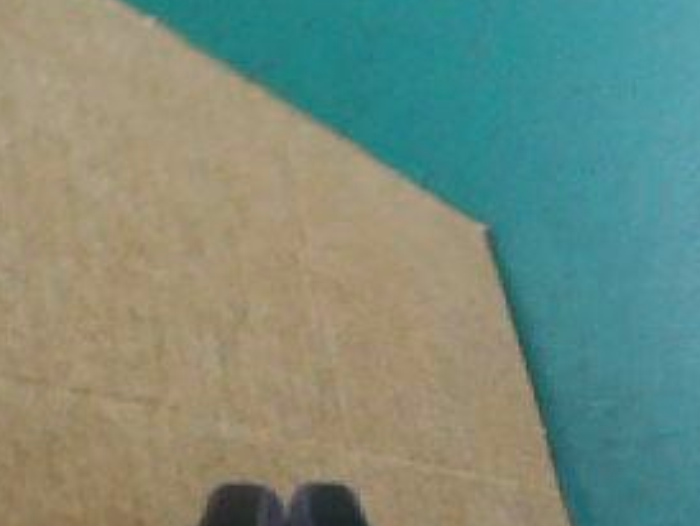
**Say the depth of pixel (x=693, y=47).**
About 25.8 cm.

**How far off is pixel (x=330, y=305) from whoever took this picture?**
18.7 cm.

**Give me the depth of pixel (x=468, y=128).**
Approximately 27.8 cm.

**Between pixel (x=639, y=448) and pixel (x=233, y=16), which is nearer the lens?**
Pixel (x=639, y=448) is closer.

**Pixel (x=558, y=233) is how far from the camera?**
It's roughly 26.5 cm from the lens.

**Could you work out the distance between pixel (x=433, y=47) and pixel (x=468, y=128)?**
I get 2.2 cm.

